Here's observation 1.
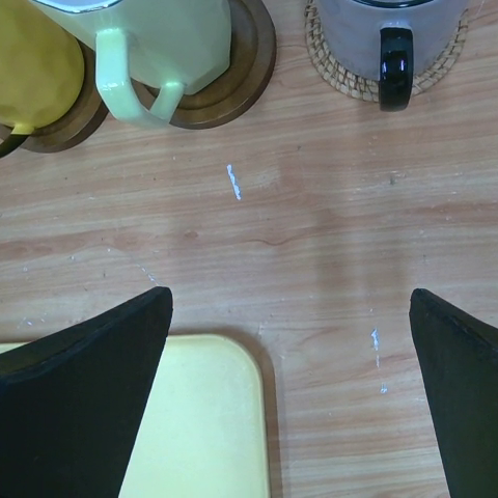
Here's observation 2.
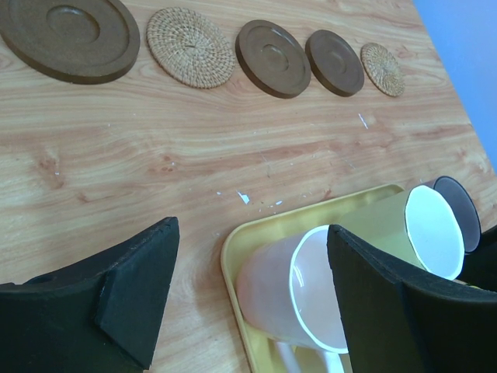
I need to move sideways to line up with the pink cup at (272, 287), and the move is 1.5 centimetres right.
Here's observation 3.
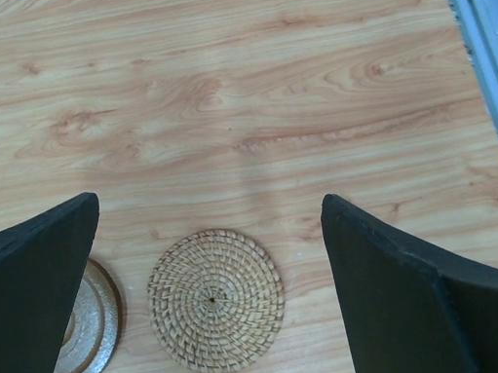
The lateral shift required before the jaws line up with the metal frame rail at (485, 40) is 26.1 centimetres right.
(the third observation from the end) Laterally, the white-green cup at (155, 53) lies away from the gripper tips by 7.1 centimetres left.
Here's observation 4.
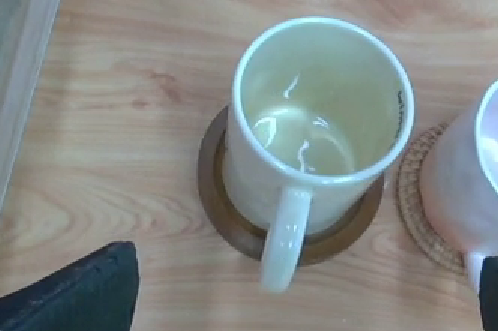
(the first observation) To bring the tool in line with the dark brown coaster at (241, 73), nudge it left.
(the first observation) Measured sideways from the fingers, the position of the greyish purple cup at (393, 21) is 4.6 centimetres right.
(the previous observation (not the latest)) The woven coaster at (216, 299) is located 17.7 centimetres from the end effector's fingertips.
